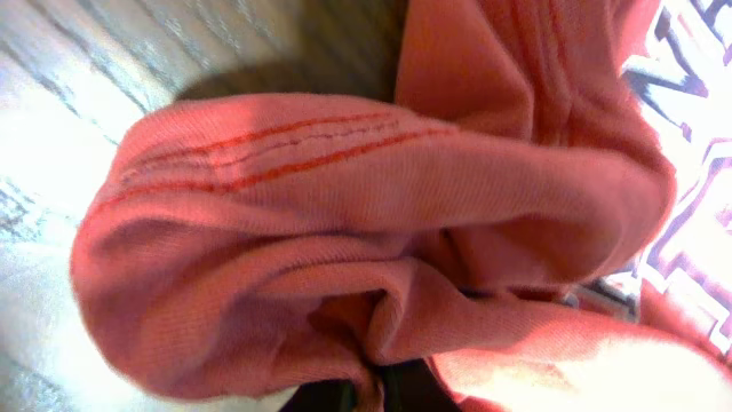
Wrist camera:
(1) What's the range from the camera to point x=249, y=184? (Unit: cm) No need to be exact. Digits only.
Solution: 7
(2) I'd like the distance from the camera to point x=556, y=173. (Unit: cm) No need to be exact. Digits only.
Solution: 7
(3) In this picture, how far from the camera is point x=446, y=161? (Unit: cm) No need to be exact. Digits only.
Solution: 7
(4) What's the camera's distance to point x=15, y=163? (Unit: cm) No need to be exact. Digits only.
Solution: 7
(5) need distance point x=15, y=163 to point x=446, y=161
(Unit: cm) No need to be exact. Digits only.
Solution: 8
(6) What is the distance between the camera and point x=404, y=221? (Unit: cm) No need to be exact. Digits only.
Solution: 7
